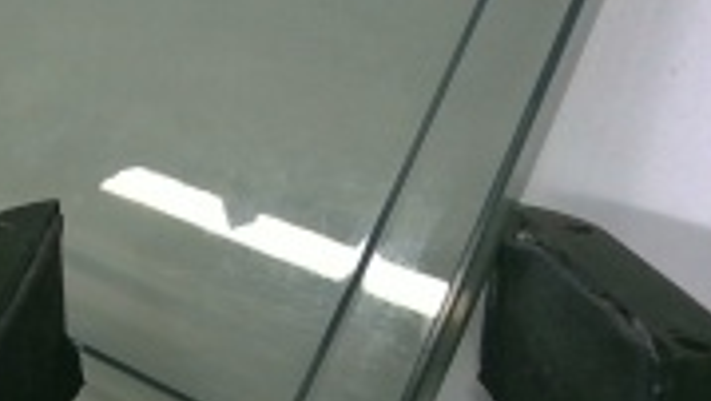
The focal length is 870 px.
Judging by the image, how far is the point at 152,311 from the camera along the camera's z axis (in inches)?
4.25

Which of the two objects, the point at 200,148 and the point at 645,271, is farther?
the point at 200,148

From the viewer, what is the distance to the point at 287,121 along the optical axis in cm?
11.3

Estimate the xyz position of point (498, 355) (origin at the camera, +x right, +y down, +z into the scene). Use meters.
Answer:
(0.014, 0.016, 0.093)

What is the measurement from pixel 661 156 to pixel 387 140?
3.6 centimetres

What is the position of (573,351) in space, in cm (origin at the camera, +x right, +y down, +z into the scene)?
(1.9, 1.3, 8.1)

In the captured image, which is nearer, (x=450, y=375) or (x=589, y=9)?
(x=450, y=375)

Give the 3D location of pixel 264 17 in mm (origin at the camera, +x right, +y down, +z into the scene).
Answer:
(-14, -28, 133)

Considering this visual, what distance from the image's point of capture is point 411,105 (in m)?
0.105

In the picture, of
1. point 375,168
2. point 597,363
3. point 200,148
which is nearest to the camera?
point 597,363

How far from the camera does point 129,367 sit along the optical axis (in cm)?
10.6

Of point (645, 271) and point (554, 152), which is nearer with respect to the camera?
point (645, 271)

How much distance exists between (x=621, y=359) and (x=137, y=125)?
8.3 centimetres

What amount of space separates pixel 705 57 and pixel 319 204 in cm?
5.3

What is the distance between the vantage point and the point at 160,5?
138 millimetres

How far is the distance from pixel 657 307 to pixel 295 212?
43mm

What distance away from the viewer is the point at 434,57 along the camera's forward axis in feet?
0.348

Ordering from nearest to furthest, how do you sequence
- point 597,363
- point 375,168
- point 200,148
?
point 597,363 < point 375,168 < point 200,148

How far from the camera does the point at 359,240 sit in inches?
3.98

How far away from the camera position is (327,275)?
10.1 cm

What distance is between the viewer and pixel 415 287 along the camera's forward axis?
0.322 feet

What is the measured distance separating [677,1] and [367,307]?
0.195 ft

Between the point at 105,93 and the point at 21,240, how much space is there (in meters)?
0.057
